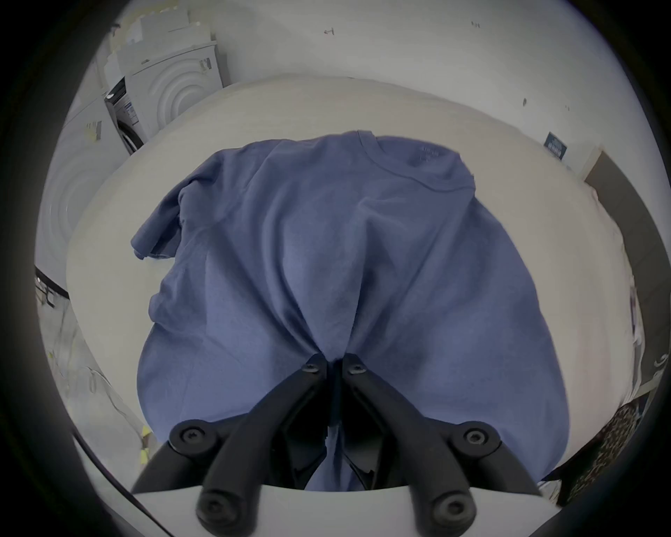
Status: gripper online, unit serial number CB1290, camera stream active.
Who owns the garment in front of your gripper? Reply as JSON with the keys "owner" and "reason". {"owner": null, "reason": "I can't tell who owns the garment from a photo."}
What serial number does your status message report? CB1290
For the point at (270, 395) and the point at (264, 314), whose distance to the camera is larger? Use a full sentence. Looking at the point at (270, 395) and the point at (264, 314), the one further back is the point at (264, 314).
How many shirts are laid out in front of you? There is one shirt.
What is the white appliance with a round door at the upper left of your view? A front-loading washer or dryer
